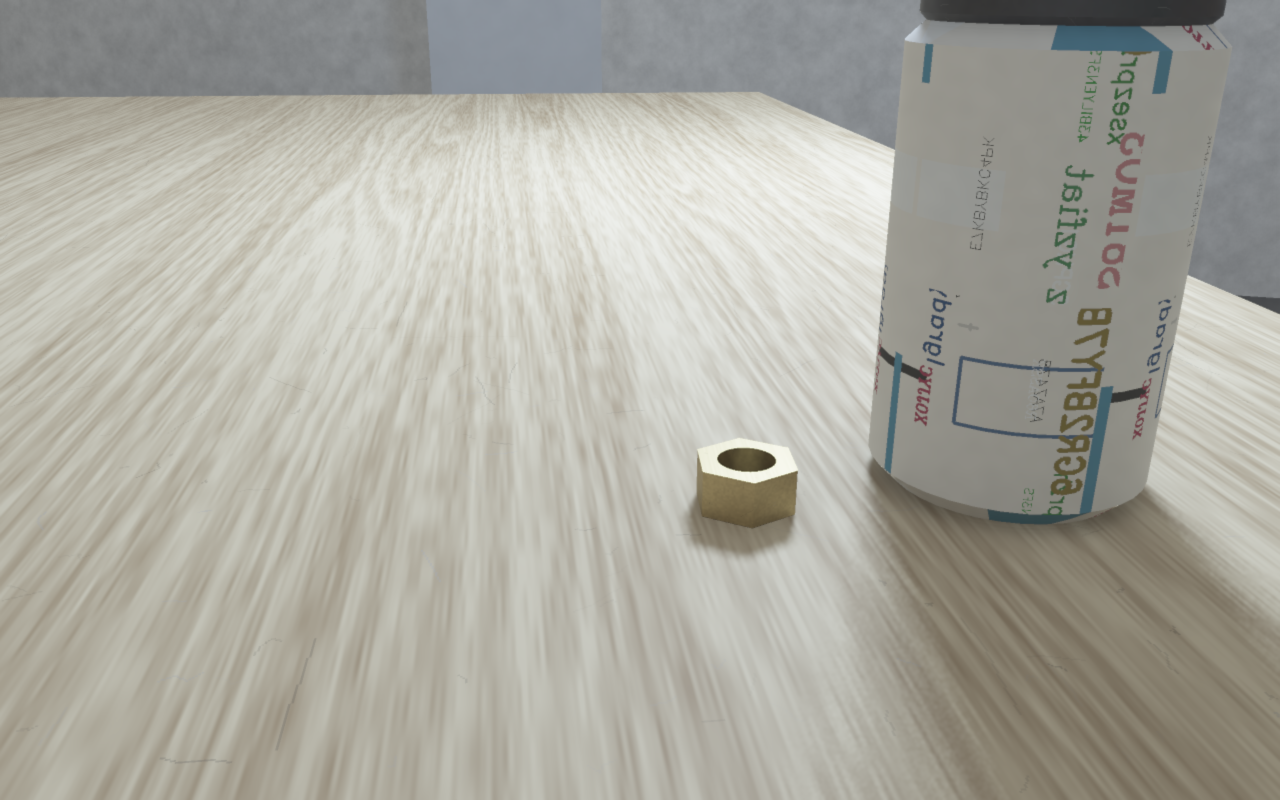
Estimate the true distance between the jar @ (1040, 248) and the nut @ (746, 489). Answer in cm. Just the number. Answer: 9.4
Which is nearer to the camera, would you say: point (727, 125) or the nut @ (746, 489)? Answer: nut @ (746, 489)
Can you tell how far point (1257, 40) is from the camera? Answer in cm. Just the number. Answer: 270.1
How far is point (985, 163) located from point (1048, 142)? Answer in cm. Just the number. Answer: 1.5
Tell me how far into the scene the jar @ (1040, 248) sits, measured from the camera. Answer in cm. Just the number. Answer: 25.7
Is point (834, 399) or point (985, 163) the nearer one? Answer: point (985, 163)
Quick one: depth of point (1048, 142)? Answer in cm. Just the number. Answer: 24.8
